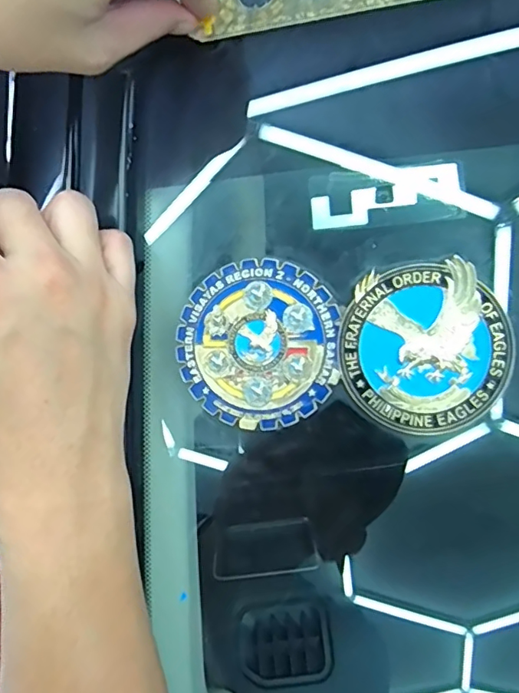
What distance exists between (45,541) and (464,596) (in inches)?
44.31

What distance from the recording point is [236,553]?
55.7 centimetres

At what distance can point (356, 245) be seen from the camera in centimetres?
23.0

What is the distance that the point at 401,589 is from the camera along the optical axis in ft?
3.940

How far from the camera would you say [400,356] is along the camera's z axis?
0.730 ft

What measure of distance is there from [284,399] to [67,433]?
9.0 cm

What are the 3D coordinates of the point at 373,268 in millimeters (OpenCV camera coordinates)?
(49, -34, 226)

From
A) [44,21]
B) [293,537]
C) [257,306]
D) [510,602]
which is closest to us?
[44,21]

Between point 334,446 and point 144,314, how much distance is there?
0.521 m

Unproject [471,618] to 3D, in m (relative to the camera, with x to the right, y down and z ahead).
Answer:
(0.418, 0.536, 1.031)

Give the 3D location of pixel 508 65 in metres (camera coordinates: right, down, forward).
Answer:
(0.284, -0.320, 0.595)

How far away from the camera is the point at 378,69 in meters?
0.603

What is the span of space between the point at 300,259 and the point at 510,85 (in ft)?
1.740

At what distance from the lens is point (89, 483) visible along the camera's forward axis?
20.3 centimetres

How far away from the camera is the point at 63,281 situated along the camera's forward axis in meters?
0.192

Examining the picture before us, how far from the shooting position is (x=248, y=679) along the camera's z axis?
0.446 metres

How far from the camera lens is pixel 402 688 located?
1.050 meters

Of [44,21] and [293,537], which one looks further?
[293,537]

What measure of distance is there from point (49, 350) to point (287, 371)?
3.83 inches

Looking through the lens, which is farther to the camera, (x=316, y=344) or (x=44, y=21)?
(x=316, y=344)

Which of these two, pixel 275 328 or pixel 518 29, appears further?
pixel 518 29

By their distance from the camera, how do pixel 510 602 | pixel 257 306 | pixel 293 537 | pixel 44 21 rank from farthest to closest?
pixel 510 602, pixel 293 537, pixel 257 306, pixel 44 21

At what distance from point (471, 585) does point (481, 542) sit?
9.3cm
